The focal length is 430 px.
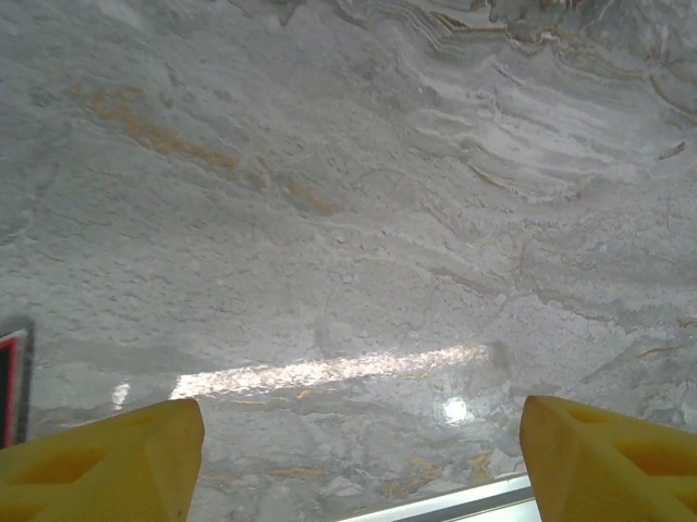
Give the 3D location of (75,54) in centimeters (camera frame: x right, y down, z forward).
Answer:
(-11.5, -8.5, 17.4)

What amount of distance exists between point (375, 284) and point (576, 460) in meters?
0.155

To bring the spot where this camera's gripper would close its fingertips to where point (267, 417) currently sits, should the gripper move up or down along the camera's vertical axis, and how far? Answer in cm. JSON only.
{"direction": "down", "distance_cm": 4.3}

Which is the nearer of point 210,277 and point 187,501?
point 187,501

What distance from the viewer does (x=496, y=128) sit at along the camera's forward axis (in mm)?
232

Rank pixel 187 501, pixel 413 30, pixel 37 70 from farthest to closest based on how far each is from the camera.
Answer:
pixel 413 30 > pixel 37 70 > pixel 187 501

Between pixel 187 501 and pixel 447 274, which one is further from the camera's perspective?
pixel 447 274

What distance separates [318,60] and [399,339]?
0.480 ft

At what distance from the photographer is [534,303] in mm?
252

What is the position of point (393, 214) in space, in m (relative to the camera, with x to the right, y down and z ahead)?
(0.021, -0.024, 0.221)

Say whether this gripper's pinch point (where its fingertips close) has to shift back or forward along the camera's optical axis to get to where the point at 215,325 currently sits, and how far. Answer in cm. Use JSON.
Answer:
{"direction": "forward", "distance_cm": 10.9}

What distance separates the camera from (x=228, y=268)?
0.658ft

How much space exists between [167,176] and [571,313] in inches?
9.38

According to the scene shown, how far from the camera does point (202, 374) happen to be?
0.202 m

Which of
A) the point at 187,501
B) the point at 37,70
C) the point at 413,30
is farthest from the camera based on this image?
the point at 413,30

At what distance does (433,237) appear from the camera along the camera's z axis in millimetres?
229

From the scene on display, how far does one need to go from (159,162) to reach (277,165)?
5.2 centimetres

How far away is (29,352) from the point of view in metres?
0.181

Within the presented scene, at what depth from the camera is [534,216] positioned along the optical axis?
245 mm

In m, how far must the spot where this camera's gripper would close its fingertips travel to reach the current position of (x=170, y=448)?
0.038

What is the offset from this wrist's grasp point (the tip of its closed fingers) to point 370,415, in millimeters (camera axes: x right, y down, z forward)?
(8, 48, 137)

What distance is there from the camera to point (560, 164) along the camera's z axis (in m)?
0.246

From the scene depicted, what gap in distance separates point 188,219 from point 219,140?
3.8cm

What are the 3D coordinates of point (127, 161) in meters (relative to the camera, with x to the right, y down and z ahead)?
(-0.098, -0.043, 0.184)

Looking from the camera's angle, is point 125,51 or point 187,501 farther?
point 125,51

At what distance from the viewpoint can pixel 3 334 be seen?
0.178 m

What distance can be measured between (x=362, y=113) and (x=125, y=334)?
152 millimetres
